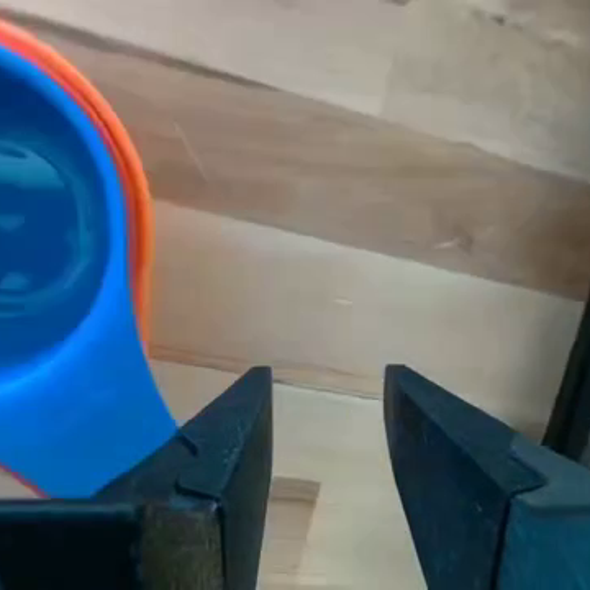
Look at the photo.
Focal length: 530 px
The TCP, moving up or down in the tool frame to center on the orange cup located at column 130, row 195, needs to go 4 cm up.
The approach depth from the fingertips to the orange cup located at column 130, row 195 is about 2 cm.
To be in line with the orange cup located at column 130, row 195, the fingertips should slide 4 cm left.
